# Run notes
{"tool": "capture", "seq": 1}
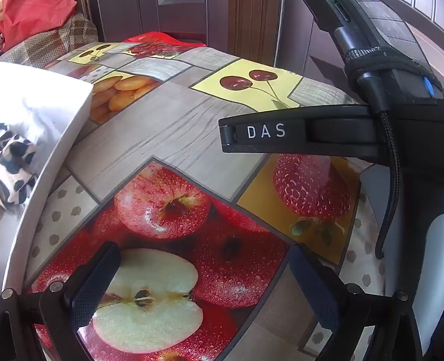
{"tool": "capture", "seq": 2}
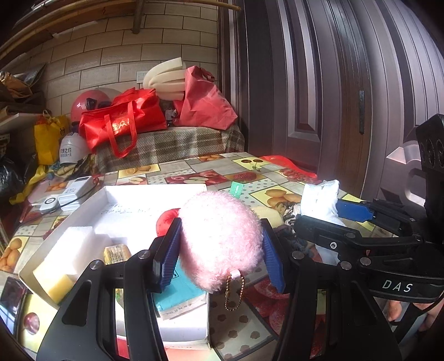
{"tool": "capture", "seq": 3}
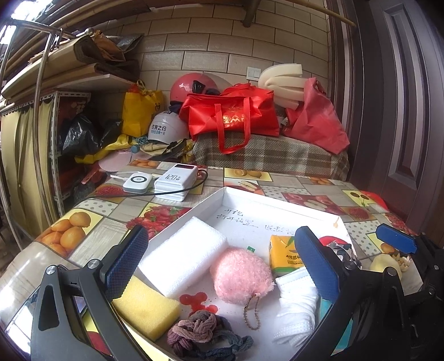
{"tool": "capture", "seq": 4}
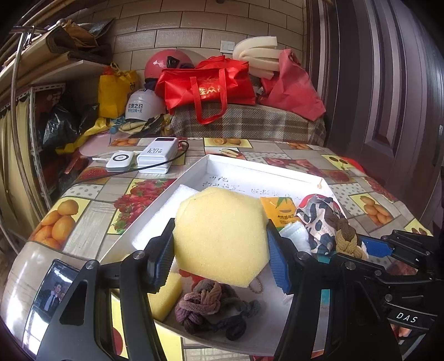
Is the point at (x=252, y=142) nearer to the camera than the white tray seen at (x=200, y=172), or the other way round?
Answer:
The white tray seen at (x=200, y=172).
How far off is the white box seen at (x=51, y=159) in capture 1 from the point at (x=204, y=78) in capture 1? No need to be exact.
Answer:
Roughly 20cm.
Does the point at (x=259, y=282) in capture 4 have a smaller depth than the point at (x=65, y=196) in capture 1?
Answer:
No.
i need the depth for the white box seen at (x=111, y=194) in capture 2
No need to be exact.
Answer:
Roughly 35cm.
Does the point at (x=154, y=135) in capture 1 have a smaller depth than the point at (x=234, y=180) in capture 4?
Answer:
Yes.
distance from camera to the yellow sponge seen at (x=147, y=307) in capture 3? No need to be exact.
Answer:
Roughly 11cm.
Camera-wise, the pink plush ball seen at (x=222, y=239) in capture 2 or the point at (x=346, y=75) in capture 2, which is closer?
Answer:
The pink plush ball seen at (x=222, y=239) in capture 2.
